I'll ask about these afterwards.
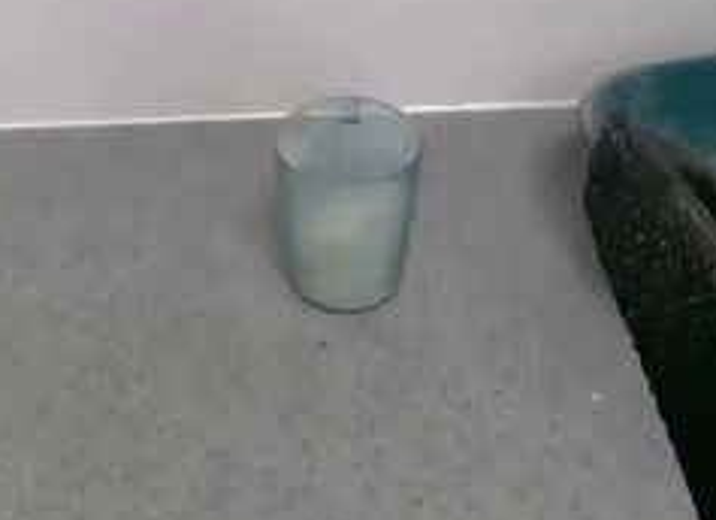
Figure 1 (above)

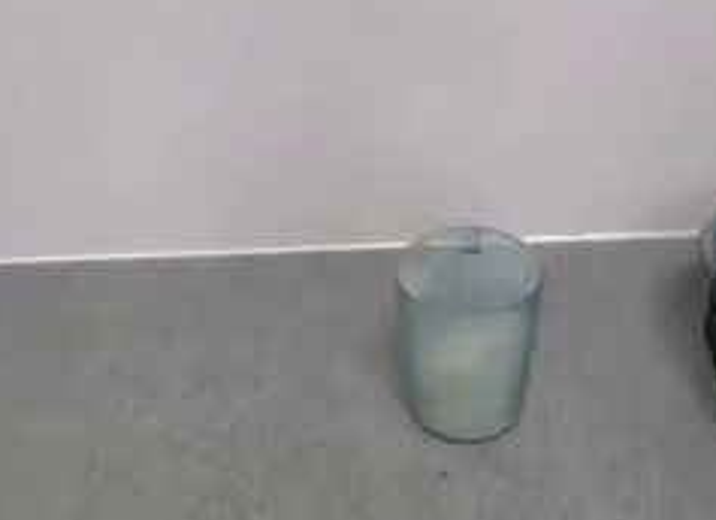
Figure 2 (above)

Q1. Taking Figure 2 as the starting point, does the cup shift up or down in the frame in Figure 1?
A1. Up.

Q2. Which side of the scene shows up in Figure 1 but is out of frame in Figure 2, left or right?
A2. Right.

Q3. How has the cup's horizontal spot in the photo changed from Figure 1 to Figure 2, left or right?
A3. Right.

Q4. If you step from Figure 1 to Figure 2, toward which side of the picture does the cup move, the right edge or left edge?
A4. Right edge.

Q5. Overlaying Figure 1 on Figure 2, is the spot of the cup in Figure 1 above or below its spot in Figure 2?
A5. Above.

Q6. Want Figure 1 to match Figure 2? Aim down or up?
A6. Up.

